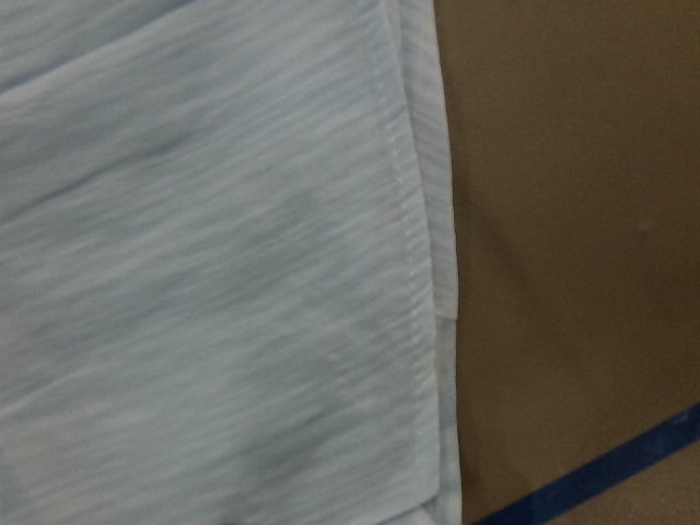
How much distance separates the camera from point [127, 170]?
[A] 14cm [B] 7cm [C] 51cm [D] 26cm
A
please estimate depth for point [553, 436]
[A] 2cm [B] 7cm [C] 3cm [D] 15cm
D
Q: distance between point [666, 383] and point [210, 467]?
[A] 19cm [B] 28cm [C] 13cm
C
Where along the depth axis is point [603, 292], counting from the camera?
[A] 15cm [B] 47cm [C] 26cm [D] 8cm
A
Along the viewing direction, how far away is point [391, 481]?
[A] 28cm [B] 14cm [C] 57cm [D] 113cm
B
